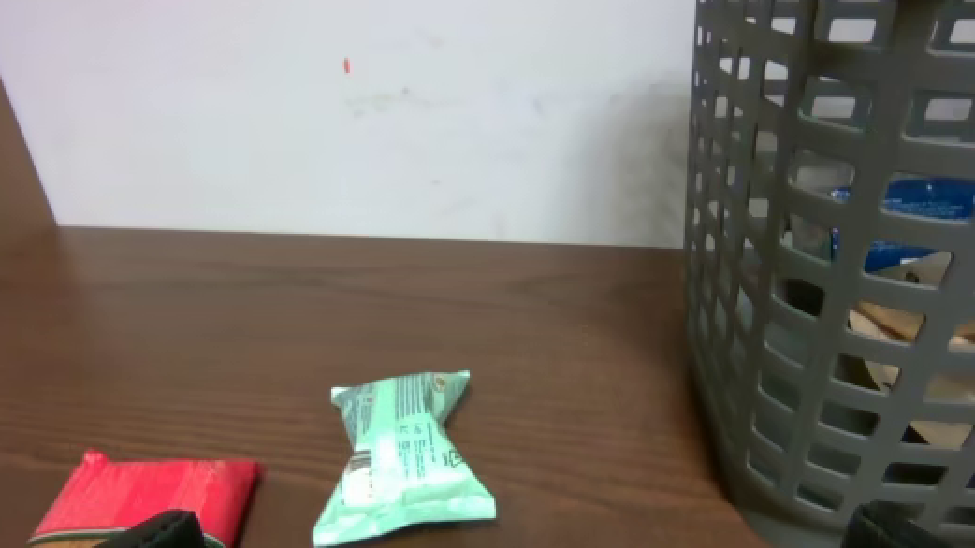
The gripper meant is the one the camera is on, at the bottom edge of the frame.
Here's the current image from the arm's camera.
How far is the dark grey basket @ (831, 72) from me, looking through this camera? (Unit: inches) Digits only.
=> 7.2
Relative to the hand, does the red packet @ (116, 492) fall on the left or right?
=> left
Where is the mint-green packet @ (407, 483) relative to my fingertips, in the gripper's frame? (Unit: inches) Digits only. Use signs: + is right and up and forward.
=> [-1.6, -4.9, 6.4]
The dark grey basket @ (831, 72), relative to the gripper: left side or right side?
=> right
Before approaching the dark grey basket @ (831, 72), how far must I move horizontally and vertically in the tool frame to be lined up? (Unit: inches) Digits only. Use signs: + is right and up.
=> [4.1, 2.5]
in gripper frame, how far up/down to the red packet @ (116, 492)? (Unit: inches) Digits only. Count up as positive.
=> -5.1
